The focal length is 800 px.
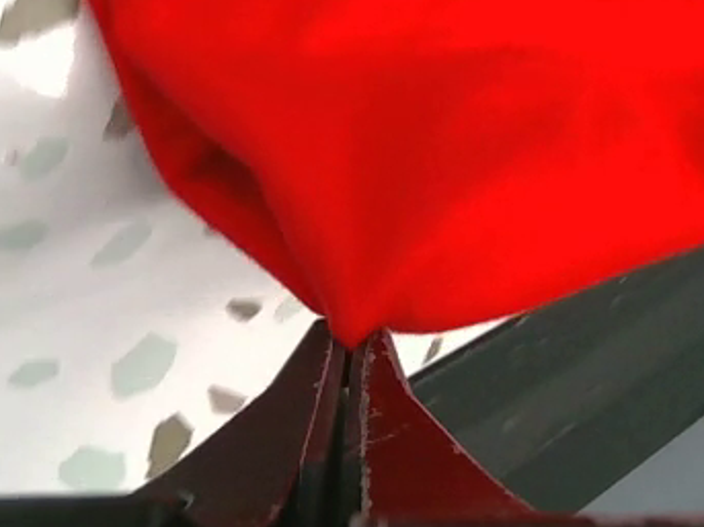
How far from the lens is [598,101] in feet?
0.69

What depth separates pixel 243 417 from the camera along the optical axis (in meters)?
0.10

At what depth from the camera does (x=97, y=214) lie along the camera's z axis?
190 millimetres

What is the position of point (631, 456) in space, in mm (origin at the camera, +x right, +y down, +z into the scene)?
(124, 86, 356)

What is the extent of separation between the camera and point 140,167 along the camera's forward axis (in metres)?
0.19

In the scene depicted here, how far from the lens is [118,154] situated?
0.19 metres

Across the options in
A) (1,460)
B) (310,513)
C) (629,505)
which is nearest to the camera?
(310,513)

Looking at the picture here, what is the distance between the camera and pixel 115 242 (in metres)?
0.20

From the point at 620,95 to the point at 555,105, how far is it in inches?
0.85

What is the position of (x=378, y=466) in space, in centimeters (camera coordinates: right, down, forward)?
(0.3, 2.1, 8.3)

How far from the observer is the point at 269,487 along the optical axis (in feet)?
0.26

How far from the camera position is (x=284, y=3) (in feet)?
0.60

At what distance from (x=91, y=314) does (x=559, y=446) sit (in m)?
0.20

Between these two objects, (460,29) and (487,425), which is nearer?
(460,29)

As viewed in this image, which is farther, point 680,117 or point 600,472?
point 600,472

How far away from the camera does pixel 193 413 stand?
0.743 feet

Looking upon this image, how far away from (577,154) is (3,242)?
0.454ft

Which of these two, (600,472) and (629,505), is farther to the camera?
(629,505)

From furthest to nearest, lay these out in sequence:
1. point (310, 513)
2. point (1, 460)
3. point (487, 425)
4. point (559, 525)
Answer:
point (487, 425) > point (1, 460) > point (310, 513) > point (559, 525)

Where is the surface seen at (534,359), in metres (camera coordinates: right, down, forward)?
(0.068, 0.036, 0.298)

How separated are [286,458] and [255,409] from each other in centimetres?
1.6

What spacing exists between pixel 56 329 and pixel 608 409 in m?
0.23

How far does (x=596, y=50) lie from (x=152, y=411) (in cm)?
15.5
